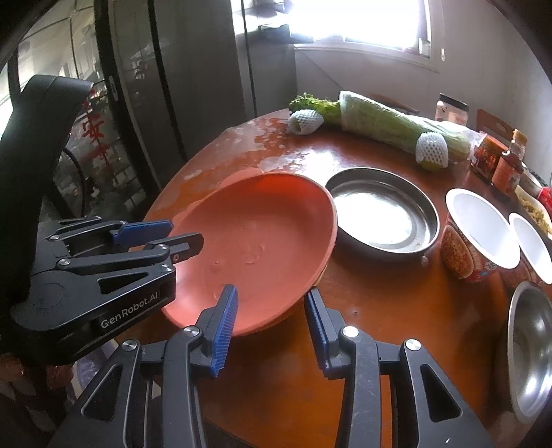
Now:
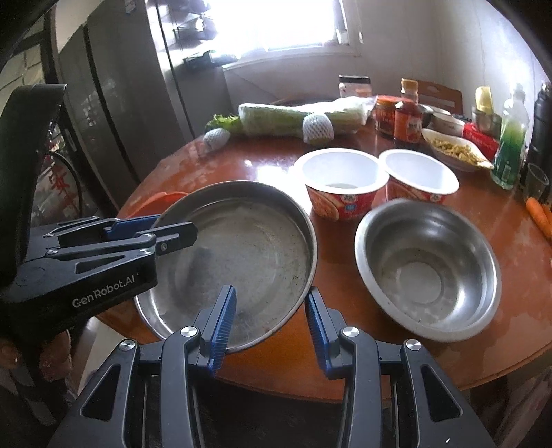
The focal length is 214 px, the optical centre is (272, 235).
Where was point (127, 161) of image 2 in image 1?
[174, 121]
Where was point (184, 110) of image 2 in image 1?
[251, 80]
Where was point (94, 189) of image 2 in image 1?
[130, 144]
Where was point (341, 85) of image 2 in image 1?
[439, 103]
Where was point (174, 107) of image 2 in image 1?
[241, 74]
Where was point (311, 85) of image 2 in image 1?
[384, 87]
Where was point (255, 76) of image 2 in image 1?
[327, 64]
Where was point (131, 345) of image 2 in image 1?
on the gripper
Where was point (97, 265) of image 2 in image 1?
on the gripper
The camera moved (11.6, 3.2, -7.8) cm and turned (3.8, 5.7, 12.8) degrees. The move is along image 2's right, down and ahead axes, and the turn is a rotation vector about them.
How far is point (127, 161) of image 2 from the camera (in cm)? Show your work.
Match in image 1: (174, 121)
Lens distortion: too large to triangulate
Depth by eye ≈ 101.2 cm
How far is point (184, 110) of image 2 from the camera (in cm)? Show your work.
Match in image 1: (251, 80)
Lens distortion: too large to triangulate
Depth by eye ≈ 83.2 cm
